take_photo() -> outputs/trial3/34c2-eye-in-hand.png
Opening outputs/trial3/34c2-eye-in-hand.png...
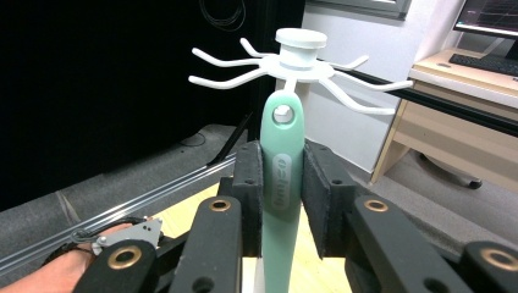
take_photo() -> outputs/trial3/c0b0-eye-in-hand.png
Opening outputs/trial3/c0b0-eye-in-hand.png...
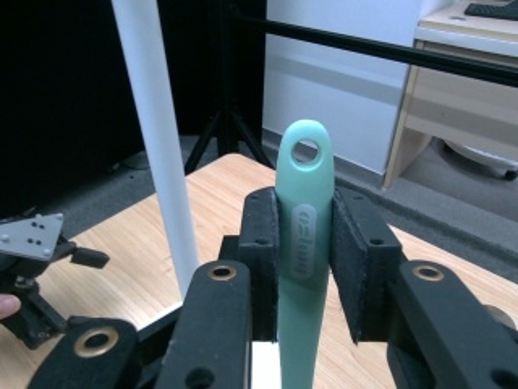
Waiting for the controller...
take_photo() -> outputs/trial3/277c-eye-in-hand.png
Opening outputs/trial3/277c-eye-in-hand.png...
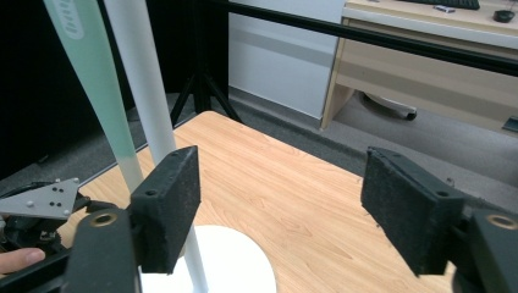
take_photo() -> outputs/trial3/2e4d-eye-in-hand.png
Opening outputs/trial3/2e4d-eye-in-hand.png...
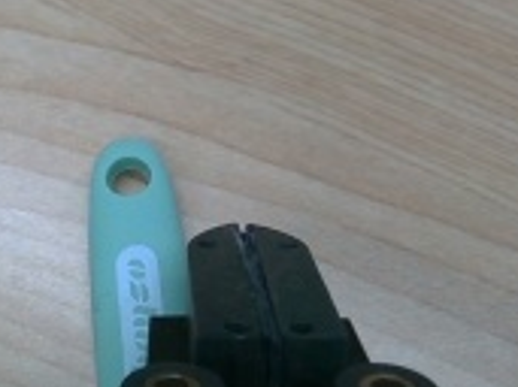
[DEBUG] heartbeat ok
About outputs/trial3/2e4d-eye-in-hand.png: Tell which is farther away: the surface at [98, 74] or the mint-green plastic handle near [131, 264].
surface at [98, 74]
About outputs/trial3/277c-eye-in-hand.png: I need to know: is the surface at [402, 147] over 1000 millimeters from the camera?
Yes.
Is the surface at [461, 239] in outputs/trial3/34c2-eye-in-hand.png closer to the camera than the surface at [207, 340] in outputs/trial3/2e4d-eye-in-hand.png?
No.
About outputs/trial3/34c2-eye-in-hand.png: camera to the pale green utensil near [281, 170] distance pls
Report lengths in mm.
104
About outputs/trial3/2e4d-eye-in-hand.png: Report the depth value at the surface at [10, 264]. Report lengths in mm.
116
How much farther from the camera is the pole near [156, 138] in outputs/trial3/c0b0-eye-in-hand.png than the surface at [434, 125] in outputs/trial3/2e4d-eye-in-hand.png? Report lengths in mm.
57
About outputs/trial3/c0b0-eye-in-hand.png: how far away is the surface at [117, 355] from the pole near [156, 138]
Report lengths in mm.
151
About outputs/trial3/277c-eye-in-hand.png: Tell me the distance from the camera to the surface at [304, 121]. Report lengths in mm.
1702
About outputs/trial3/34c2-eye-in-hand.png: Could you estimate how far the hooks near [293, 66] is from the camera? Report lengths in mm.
135
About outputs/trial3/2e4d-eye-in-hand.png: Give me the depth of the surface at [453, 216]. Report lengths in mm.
125
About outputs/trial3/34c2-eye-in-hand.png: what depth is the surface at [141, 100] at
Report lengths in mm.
1346
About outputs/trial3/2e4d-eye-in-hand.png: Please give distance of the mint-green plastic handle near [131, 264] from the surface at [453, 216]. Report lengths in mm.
62
